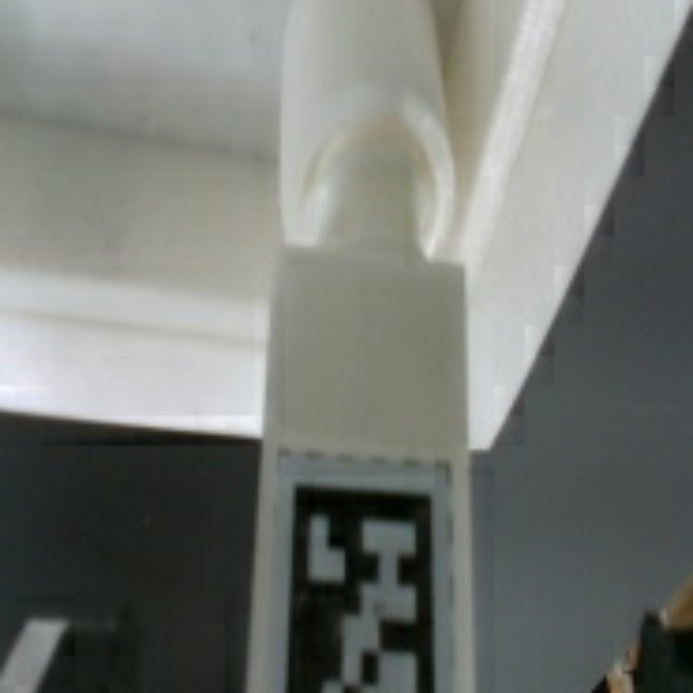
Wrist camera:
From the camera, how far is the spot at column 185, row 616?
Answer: 25.9 centimetres.
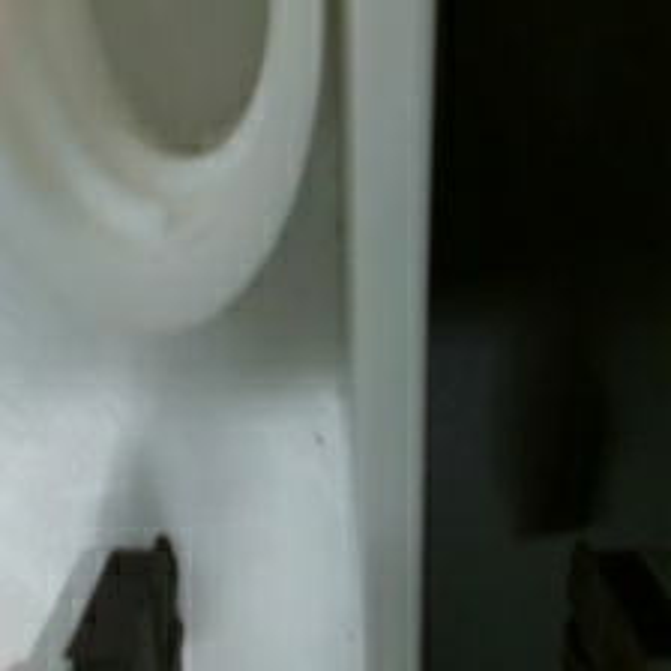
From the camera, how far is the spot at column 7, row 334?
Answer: 8.6 centimetres.
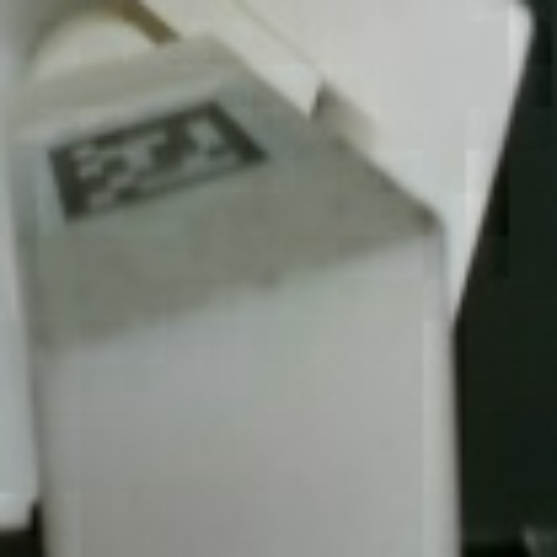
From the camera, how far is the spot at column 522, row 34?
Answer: 14.3 centimetres.
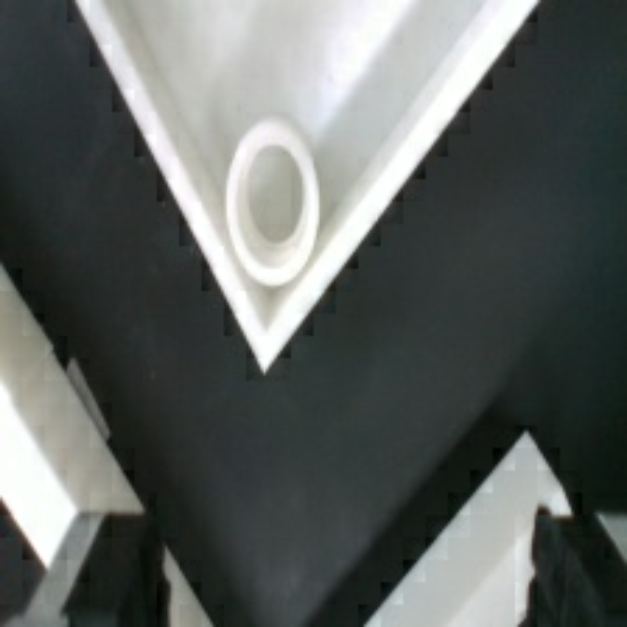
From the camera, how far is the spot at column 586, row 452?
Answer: 21.4 centimetres.
